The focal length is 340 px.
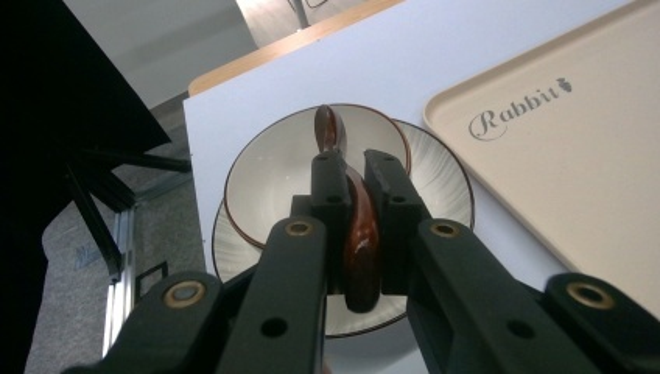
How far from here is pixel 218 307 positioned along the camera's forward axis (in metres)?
0.061

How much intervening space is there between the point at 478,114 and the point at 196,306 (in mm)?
295

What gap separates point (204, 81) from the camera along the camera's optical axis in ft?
1.720

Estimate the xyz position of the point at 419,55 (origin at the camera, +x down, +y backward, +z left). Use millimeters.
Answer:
(-149, -380, -101)

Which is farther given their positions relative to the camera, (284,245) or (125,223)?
(125,223)

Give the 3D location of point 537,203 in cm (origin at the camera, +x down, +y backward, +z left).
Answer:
(1.1, -22.9, -14.2)

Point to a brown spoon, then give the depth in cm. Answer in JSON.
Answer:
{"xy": [360, 234], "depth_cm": 8.6}

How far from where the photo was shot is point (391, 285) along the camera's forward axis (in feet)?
0.294

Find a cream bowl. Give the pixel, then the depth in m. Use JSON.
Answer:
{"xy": [273, 179], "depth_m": 0.245}

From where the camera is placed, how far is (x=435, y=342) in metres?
0.072

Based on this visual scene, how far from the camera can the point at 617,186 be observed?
0.728 ft

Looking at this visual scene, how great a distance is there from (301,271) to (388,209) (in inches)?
1.20

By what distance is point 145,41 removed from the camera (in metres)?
1.578

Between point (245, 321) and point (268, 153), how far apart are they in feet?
0.645

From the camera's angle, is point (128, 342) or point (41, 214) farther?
point (41, 214)

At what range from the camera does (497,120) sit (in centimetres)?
28.5

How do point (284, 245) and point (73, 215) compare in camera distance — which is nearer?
point (284, 245)

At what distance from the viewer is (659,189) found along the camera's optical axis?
21.4 cm

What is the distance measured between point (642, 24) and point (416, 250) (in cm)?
39.8

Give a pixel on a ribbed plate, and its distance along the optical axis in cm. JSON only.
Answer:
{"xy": [444, 187], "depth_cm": 23.5}
